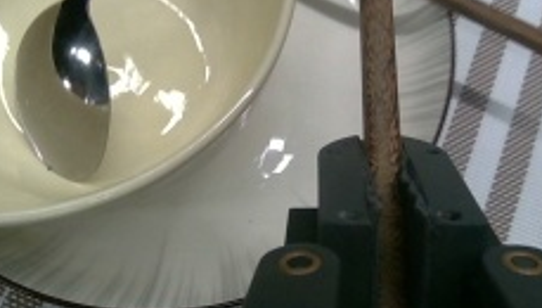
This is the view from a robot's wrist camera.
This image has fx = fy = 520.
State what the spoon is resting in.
The spoon is resting in the cream-coloured bowl.

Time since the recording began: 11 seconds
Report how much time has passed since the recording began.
11 seconds

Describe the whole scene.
A pale yellow bowl with a shiny spoon inside sits on a white plate with a dark rim. The plate is on a striped cloth or mat, and a dark gripper in the foreground holds a thin brown stick. Part of another brown stick is visible at the upper right.

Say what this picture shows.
A dark gripper holds a thin brown stick above a table setting with a plate, a bowl and a spoon.

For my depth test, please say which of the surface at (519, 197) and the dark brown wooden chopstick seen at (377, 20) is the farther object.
surface at (519, 197)

